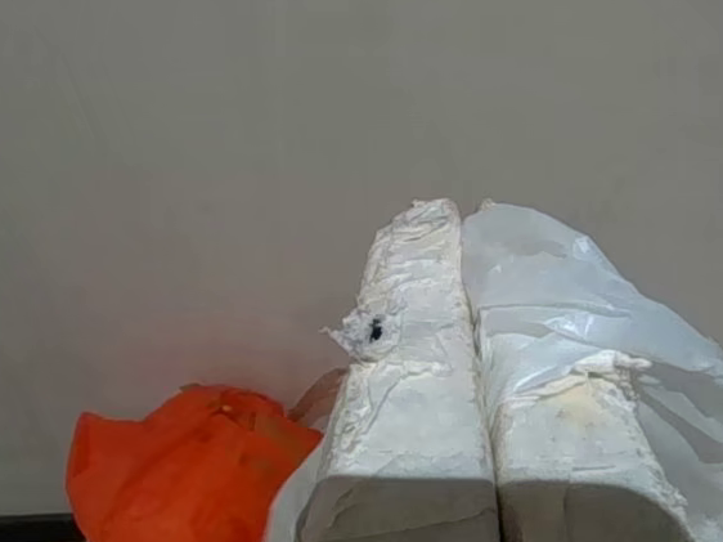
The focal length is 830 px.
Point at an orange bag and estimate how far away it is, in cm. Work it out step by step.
Pixel: (175, 476)
Endpoints: (73, 440), (266, 517)
Apparent size = √((266 - 73)² + (517 - 440)²) = 208 px
Physical size ≈ 18.4 cm
Depth = focal length · physical size / apparent size = 830 · 18.4 / 208 = 73.4 cm
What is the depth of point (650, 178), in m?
0.69
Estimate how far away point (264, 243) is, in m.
0.72
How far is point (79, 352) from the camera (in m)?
0.80
